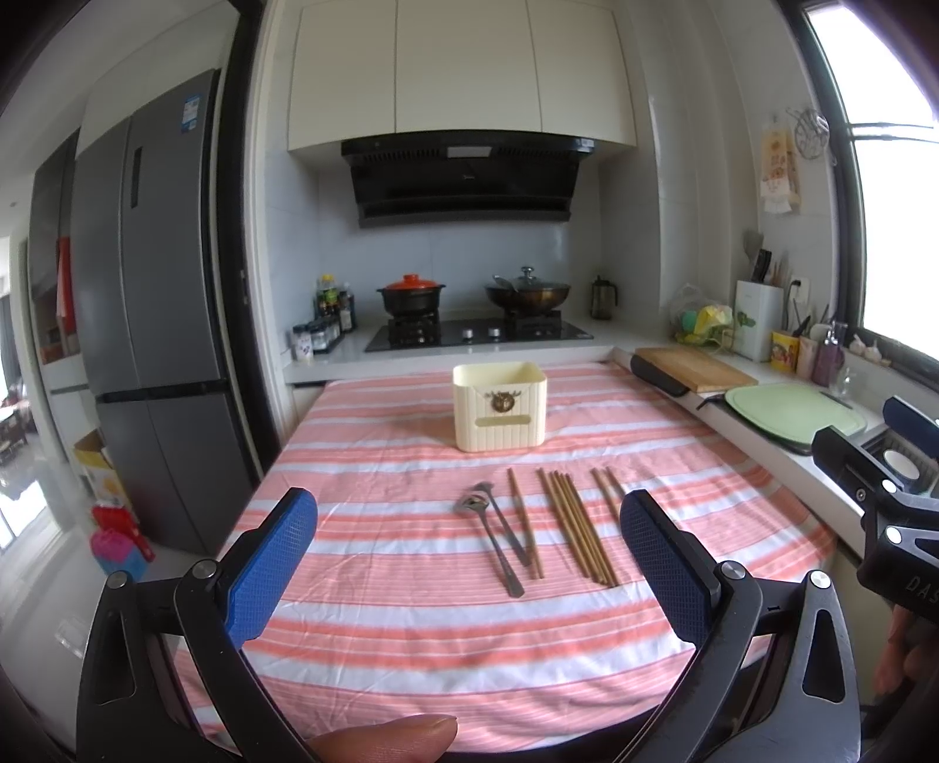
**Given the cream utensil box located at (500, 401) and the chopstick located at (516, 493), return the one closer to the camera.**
the chopstick

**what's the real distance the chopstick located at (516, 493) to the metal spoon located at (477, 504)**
approx. 6.3 centimetres

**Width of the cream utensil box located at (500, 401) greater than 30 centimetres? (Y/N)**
N

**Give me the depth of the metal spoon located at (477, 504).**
approx. 49.6 centimetres

